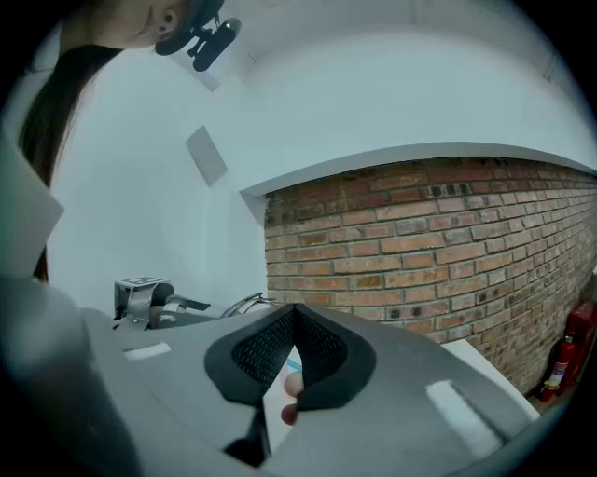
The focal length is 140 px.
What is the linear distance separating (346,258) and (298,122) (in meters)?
0.570

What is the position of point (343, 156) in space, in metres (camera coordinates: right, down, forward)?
(0.142, -0.251, 0.403)

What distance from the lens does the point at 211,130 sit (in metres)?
0.452

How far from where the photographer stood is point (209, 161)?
0.519 m

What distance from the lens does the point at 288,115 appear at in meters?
0.500

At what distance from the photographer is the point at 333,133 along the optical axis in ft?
1.359

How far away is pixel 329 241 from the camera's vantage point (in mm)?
542

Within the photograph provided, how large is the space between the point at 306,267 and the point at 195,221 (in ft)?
1.660

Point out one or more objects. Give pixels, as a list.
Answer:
- glasses [244, 302]

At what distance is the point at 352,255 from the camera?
1.639 ft

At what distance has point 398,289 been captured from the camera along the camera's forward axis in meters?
0.414

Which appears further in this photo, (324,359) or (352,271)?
(352,271)

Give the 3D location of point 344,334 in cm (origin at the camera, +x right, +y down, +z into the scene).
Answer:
(2.4, 5.2, 6.2)

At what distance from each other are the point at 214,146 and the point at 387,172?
0.719 meters

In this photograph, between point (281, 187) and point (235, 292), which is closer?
point (235, 292)

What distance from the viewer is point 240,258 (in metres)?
0.541

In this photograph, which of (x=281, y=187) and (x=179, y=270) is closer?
(x=179, y=270)

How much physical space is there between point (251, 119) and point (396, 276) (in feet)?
3.170
